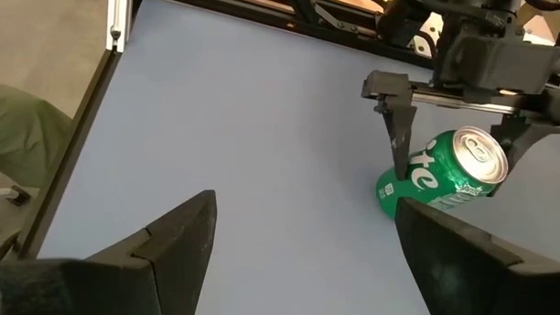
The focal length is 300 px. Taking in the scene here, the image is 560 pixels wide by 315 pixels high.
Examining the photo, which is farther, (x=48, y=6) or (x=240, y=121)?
(x=48, y=6)

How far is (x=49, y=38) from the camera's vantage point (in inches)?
48.74

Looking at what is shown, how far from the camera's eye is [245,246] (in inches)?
11.46

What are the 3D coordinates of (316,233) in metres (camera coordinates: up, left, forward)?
(-0.080, -0.038, 0.315)

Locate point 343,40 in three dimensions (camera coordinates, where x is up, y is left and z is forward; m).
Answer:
(0.175, -0.095, 0.444)

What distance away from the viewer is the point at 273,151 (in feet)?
1.13

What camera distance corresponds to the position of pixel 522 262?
61 millimetres

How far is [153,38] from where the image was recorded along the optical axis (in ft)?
1.21

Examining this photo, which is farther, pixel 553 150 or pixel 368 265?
pixel 553 150

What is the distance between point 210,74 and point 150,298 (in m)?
0.34

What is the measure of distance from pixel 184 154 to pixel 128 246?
26.0 cm

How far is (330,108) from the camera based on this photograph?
0.39 meters

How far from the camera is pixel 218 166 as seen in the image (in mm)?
320

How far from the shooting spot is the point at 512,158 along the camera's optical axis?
0.905ft

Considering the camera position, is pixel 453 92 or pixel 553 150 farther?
pixel 553 150

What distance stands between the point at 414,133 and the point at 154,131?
337 millimetres

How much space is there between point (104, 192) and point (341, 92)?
30.9 centimetres

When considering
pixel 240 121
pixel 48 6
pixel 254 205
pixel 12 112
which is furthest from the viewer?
pixel 48 6

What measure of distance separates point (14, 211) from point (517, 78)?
127.1 cm

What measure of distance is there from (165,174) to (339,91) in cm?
25.1

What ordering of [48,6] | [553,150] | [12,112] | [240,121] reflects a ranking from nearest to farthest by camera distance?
[240,121] → [553,150] → [12,112] → [48,6]

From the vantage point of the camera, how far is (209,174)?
313 mm

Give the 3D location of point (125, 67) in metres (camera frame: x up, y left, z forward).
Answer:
(0.104, 0.178, 0.341)
